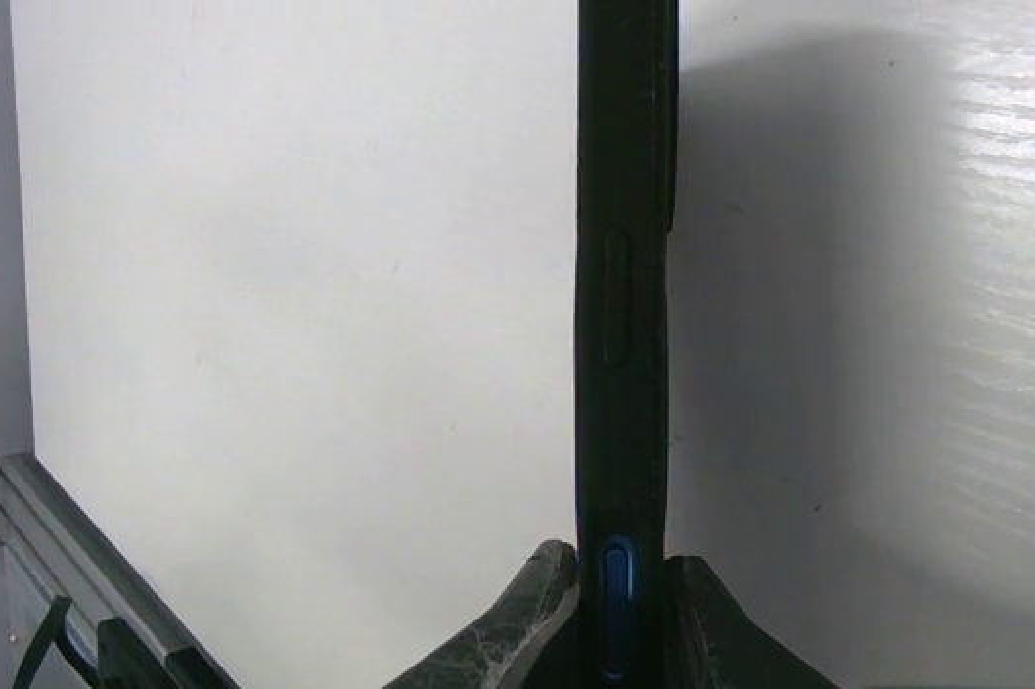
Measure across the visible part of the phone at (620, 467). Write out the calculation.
Actual span ≈ 1.2 cm
Opposite edges: (575, 467), (665, 468)
Span in pixels = √((665 − 575)² + (468 − 467)²) = 90 px
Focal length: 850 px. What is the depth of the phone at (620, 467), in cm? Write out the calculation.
Distance = focal length × actual span / span in pixels = 850 × 1.2 / 90 = 11.3 cm
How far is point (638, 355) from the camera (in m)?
0.111
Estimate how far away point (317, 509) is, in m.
0.295
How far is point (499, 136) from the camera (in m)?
0.211
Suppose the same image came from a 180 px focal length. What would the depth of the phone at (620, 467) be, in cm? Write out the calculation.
Distance = focal length × actual span / span in pixels = 180 × 1.2 / 90 = 2.4 cm
